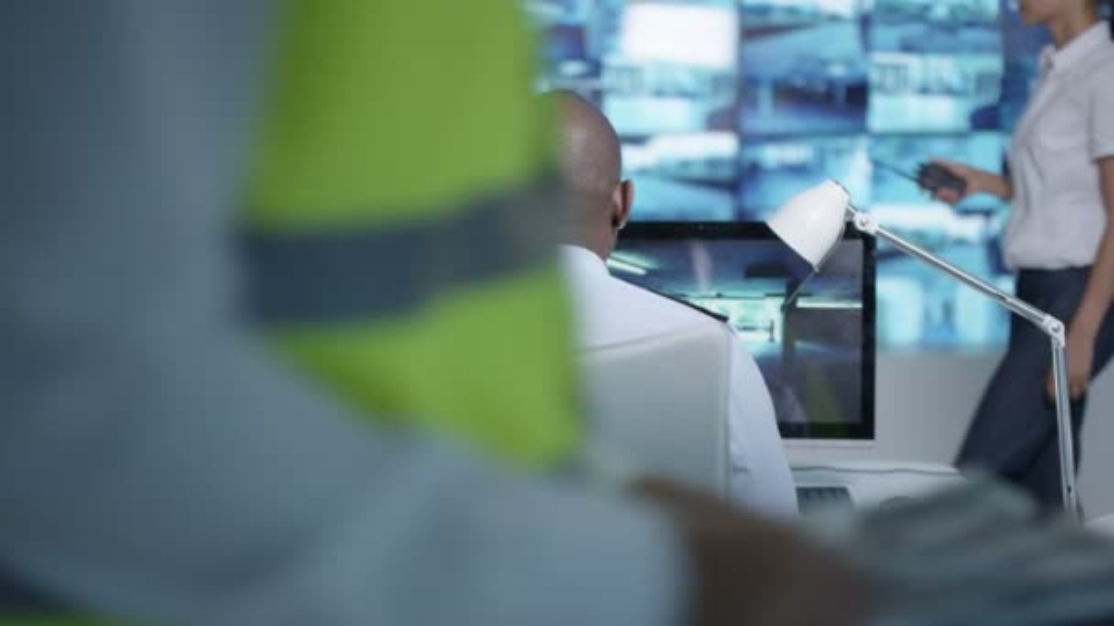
* **depth of the lamp arm at [1034, 319] (m):** 4.95
